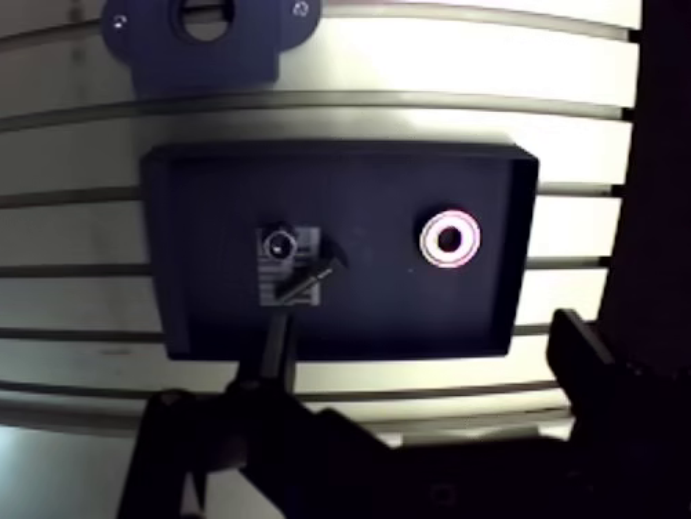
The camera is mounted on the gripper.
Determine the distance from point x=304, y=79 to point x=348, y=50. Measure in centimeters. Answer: 2.8 centimeters
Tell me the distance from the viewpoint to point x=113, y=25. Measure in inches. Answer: 9.6 inches
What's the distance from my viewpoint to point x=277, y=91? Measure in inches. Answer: 10.9 inches
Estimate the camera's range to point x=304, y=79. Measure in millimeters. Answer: 271 millimeters
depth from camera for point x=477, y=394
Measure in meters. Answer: 0.368 meters
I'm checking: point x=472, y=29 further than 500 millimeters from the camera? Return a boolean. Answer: false
